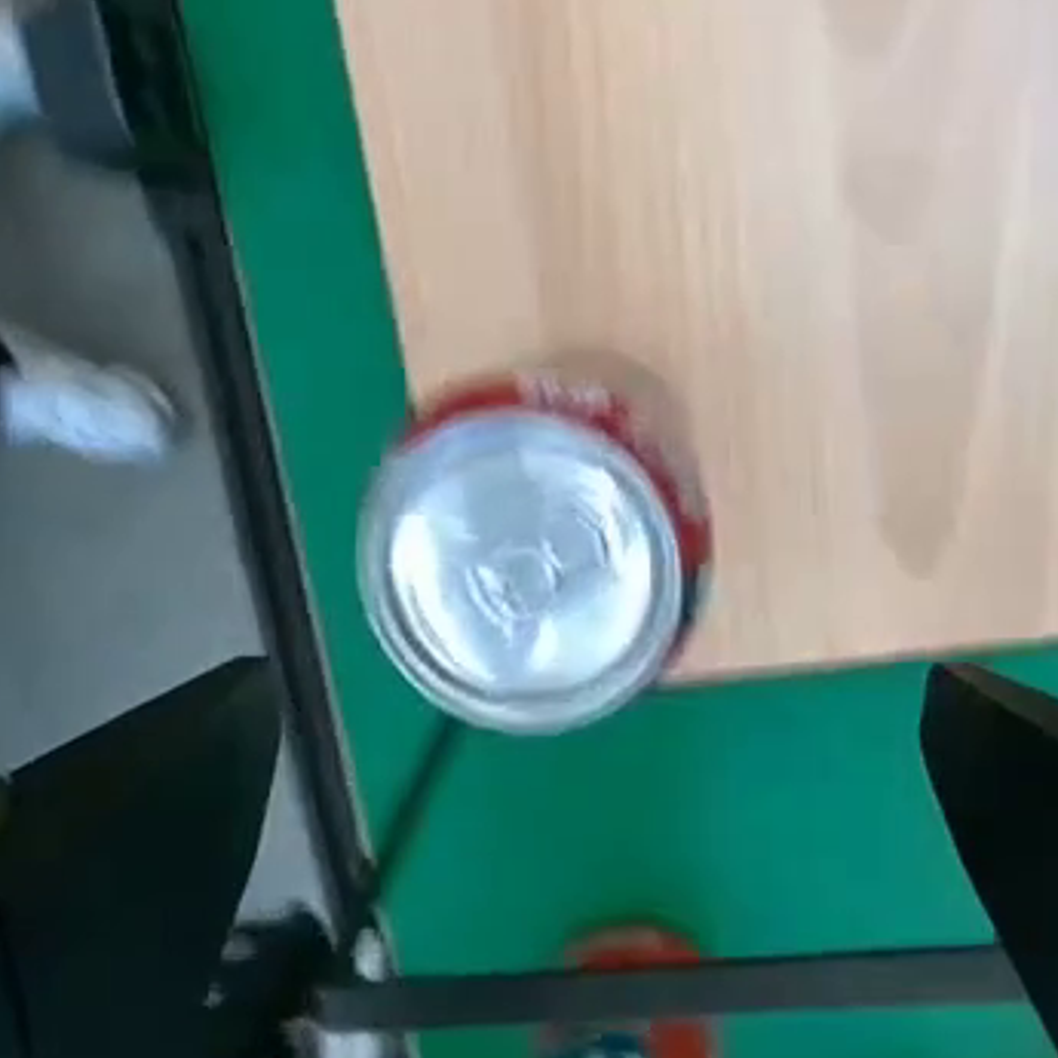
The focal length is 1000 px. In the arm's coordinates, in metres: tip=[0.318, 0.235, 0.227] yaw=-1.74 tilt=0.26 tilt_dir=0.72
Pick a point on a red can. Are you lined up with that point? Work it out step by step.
Red can: pixel (535, 575)
Going straight down, the gripper lands at: (641, 578)
Offset right in the image ≈ -0.018 m
Offset up in the image ≈ -0.001 m
Image right, in the arm's axes = (cos(yaw), sin(yaw)) = (cos(-1.74), sin(-1.74)) = (-0.168, -0.986)
Image up, in the arm's axes = (-sin(yaw), cos(yaw)) = (0.986, -0.168)
Move = offset right * image right + offset up * image up = -0.018 * (-0.168, -0.986) + (-0.001) * (0.986, -0.168) = (0.002, 0.018) m
Target = tip + move = (0.318, 0.235) + (0.002, 0.018) = (0.320, 0.253) m
Length of the move = sqrt(0.002^2 + 0.018^2) = 0.018 m
Lined up (within 0.02 m)? 0.018 < 0.02, so yes
